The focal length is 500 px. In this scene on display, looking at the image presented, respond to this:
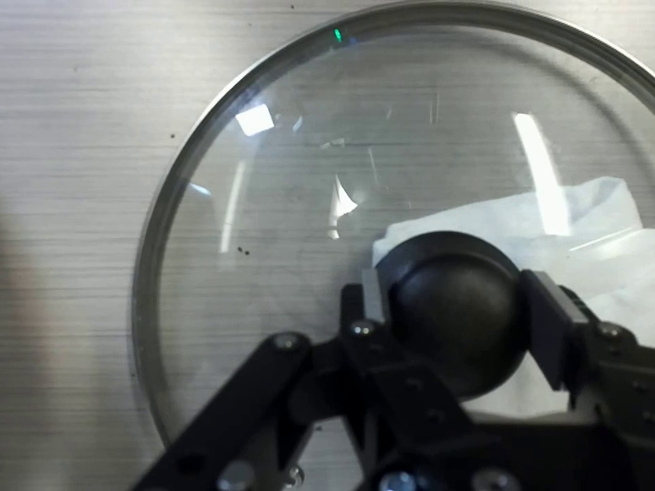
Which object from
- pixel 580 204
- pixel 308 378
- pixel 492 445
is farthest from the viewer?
pixel 580 204

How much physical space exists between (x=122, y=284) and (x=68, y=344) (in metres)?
0.035

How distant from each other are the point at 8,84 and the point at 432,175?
0.188 metres

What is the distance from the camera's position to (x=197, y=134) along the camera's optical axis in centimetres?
21.8

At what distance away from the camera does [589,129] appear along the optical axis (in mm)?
212

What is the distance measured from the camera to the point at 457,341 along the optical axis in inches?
6.02

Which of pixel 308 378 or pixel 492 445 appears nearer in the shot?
pixel 492 445

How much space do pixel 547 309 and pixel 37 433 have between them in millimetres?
219

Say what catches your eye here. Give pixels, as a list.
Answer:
- glass lid [303,164]

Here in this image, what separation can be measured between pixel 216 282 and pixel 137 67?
100mm

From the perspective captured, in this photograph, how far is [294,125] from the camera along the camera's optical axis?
219mm

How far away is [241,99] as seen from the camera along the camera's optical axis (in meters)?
0.219

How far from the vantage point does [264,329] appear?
221 mm

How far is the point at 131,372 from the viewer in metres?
0.226

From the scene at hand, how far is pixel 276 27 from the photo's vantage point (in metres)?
0.220

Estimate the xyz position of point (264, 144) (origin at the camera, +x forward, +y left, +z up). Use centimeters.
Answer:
(21.9, 2.7, 4.4)

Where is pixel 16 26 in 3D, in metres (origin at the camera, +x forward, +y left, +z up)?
(0.226, 0.134, 0.095)

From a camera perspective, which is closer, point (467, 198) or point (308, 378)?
point (308, 378)
